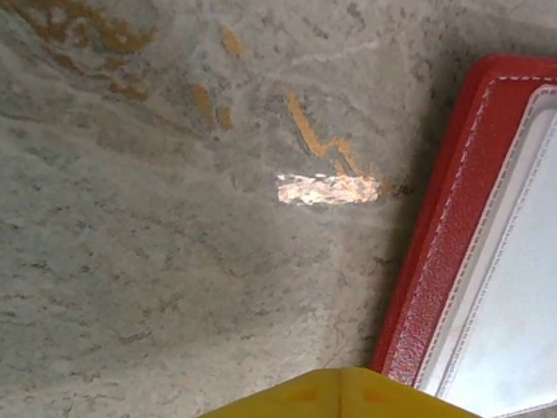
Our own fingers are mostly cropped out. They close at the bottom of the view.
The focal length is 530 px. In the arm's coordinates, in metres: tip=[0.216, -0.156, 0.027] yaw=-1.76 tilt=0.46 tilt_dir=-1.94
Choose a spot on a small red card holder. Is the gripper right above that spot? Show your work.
Small red card holder: at (502, 82)
Going straight down, the gripper lands at: (300, 332)
Error right in the picture ≈ 0.035 m
Error up in the picture ≈ 0.050 m
Picture right, in the arm's axes = (cos(yaw), sin(yaw)) = (cos(-1.76), sin(-1.76)) = (-0.188, -0.982)
Picture up, in the arm's axes = (-sin(yaw), cos(yaw)) = (0.982, -0.188)
Move = error right × picture right + error up × picture up = 0.035 × (-0.188, -0.982) + 0.050 × (0.982, -0.188) = (0.043, -0.044) m
New position = tip + move = (0.216, -0.156) + (0.043, -0.044) = (0.259, -0.200) m
Distance to move = √(0.043² + (-0.044)²) = 0.062 m
Lined up (within 0.02 m)? 0.062 ≥ 0.02, so no
